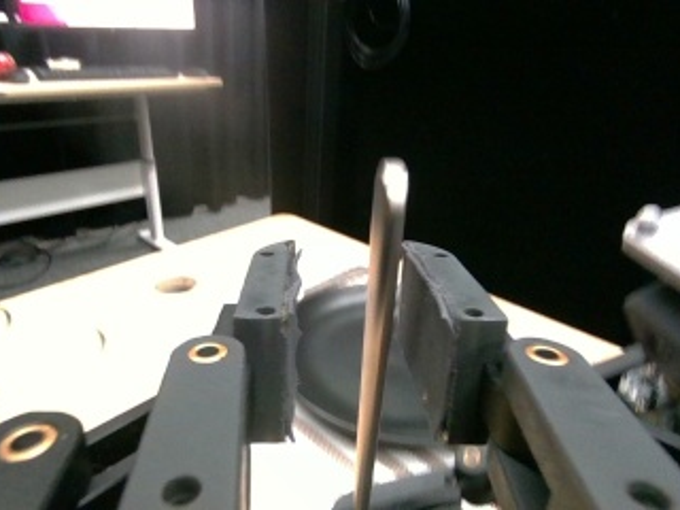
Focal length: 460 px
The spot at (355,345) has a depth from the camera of 0.427 metres.
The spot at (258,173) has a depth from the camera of 2.678 metres.
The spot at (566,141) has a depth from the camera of 1.156 metres.
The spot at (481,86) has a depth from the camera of 1.268 metres.
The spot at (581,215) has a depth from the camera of 1.174 metres.
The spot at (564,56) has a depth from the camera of 1.114 metres.
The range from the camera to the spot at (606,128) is 1.093 metres.
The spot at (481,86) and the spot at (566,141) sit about 0.270 metres from each other.
